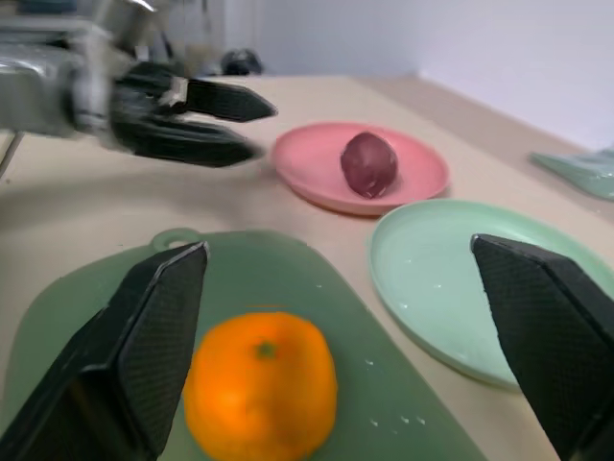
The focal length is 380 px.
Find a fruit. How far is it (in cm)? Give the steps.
Location: (369, 165)
Endpoints: (346, 146), (391, 184)
Apparent span = √((391 − 346)² + (184 − 146)²) = 59 px
Physical span ≈ 5.9 cm
Depth = focal length × physical span / apparent span = 380 × 5.9 / 59 = 38.0 cm
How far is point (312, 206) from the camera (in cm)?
37.4
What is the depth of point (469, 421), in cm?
20.9
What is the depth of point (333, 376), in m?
0.18
